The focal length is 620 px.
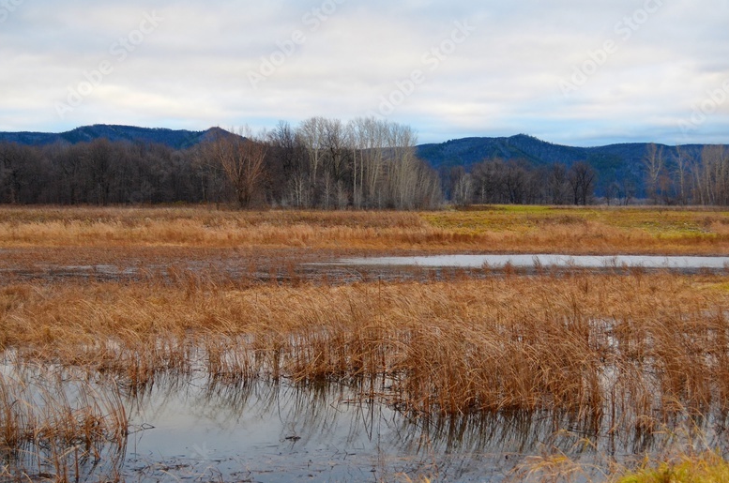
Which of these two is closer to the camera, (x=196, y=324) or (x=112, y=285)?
(x=196, y=324)

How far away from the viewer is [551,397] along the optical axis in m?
9.31

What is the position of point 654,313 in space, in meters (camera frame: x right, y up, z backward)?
(5.85, -1.46, -12.62)

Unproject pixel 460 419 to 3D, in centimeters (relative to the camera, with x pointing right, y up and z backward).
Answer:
(135, -253, -887)

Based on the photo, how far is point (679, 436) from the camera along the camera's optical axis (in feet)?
25.2

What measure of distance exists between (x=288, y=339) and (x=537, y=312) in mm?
4846

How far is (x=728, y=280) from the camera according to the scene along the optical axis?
2085 cm

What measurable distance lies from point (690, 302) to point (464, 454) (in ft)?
30.2

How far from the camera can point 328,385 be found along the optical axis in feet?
34.4

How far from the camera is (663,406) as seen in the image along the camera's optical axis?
28.3 ft

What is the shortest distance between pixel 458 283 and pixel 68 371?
11096 millimetres

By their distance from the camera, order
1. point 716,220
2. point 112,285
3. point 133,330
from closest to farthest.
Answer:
point 133,330, point 112,285, point 716,220

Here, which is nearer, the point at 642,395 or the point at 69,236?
the point at 642,395

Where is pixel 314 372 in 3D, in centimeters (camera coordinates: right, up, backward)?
(-86, -226, -1070)

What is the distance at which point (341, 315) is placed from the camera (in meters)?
11.9

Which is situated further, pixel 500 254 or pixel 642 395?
pixel 500 254

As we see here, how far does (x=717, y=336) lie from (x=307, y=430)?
7.77 meters

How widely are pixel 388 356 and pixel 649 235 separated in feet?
118

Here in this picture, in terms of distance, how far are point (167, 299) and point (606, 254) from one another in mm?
25346

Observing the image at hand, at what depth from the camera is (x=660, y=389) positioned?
372 inches

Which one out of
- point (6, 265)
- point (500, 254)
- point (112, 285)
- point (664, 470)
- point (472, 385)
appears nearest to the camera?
point (664, 470)

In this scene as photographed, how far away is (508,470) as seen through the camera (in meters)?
7.14

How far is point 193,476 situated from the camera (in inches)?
271
